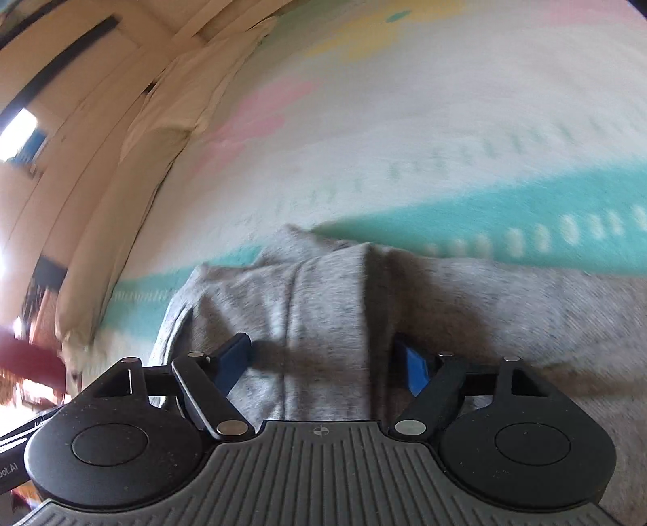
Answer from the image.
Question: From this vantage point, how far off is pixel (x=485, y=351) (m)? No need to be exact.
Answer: 0.12 m

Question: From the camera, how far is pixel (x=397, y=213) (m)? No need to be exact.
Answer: 0.22 m

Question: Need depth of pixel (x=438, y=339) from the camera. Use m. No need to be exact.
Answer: 0.13 m

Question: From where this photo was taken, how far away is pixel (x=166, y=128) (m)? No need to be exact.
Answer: 0.64 m

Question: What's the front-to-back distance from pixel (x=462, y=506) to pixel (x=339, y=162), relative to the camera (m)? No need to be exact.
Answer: 0.25 m

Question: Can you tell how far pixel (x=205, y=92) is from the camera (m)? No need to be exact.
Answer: 0.67 m

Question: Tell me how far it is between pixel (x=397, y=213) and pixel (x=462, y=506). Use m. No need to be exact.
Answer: 0.21 m

